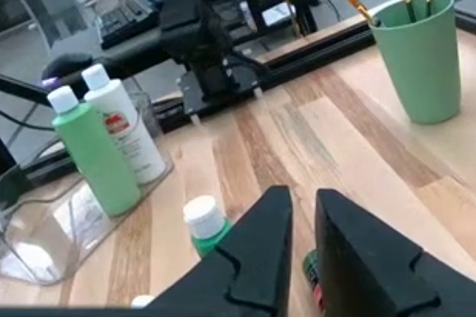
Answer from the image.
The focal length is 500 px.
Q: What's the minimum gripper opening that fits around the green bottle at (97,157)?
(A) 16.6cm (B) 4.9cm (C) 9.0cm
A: B
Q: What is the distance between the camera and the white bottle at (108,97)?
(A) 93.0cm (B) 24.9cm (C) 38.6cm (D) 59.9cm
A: D
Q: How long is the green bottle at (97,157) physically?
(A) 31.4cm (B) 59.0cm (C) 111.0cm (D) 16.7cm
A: D
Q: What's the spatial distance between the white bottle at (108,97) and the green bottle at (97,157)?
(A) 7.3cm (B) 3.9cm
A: A
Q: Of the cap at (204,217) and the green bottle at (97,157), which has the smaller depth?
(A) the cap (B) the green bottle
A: A
